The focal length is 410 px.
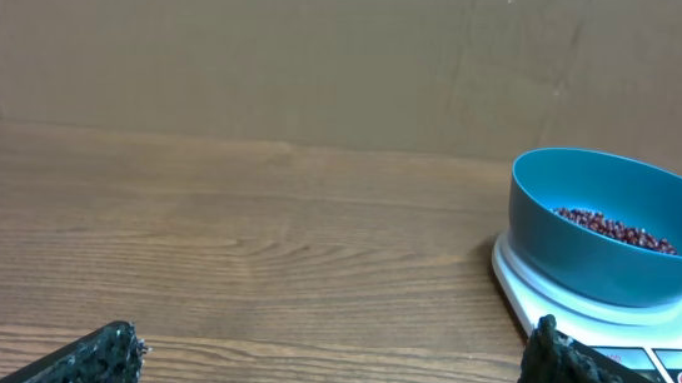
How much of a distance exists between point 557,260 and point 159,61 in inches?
21.32

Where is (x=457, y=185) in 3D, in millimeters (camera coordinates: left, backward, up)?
(-153, -536, 7)

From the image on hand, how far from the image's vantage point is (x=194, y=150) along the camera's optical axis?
565 millimetres

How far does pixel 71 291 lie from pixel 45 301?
18mm

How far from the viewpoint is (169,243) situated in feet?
1.26

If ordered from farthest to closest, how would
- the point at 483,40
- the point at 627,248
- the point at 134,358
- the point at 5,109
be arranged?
the point at 5,109 > the point at 483,40 > the point at 627,248 > the point at 134,358

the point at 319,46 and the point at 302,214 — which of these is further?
the point at 319,46

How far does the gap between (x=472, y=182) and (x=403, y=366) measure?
0.33 m

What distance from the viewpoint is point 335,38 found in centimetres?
54.6

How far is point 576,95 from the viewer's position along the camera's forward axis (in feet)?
1.90

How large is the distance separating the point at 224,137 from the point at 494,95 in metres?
0.40

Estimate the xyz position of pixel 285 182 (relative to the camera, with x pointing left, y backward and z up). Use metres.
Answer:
(0.069, -0.509, 0.012)

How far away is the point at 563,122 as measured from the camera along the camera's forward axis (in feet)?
1.97

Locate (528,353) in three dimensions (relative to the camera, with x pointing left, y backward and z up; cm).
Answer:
(-4.6, -9.8, -4.0)

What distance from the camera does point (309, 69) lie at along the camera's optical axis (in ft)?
1.86

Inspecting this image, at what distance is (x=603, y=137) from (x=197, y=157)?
593mm

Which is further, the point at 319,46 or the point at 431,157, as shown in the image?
the point at 431,157

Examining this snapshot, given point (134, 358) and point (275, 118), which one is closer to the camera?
point (134, 358)

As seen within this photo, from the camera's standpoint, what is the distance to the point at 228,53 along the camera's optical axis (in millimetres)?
557

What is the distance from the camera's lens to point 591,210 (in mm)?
398

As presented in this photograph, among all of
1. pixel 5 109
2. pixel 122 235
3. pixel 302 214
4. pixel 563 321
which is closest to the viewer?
pixel 563 321

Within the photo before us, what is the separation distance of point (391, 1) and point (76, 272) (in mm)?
461

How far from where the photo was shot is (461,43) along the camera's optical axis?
547 millimetres
